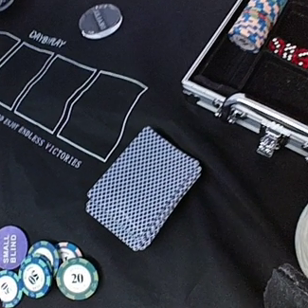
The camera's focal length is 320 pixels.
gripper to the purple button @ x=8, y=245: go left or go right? Left
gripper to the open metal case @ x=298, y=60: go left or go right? Right
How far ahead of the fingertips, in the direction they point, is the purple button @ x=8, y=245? ~15.9 centimetres
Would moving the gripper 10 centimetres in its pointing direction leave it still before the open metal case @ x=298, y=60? Yep
